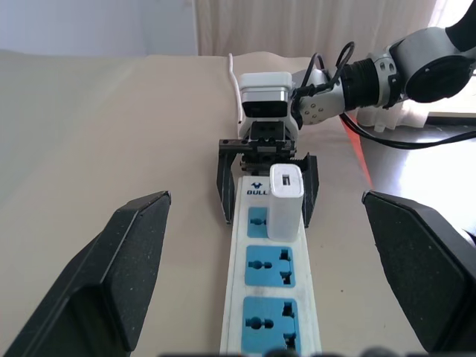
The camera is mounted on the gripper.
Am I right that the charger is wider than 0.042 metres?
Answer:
no
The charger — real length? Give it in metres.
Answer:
approx. 0.057 metres
